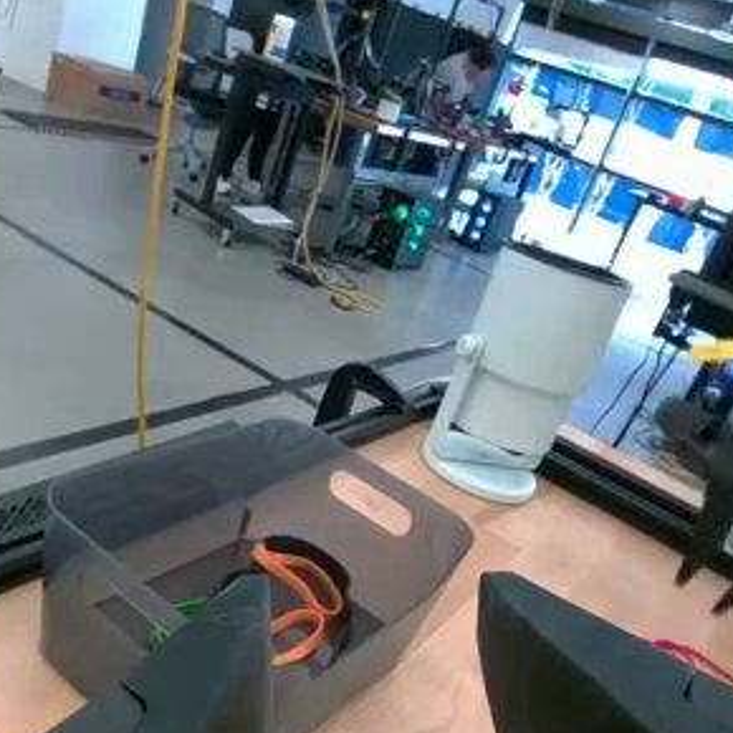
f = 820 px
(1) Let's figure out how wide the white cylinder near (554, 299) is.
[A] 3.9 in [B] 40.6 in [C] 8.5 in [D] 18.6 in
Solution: A
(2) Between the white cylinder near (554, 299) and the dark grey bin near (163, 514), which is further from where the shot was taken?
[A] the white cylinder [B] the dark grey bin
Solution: A
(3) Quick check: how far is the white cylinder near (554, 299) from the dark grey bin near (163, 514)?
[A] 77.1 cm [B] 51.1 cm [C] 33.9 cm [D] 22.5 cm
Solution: C
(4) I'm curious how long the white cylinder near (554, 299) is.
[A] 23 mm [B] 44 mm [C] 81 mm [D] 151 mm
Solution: D
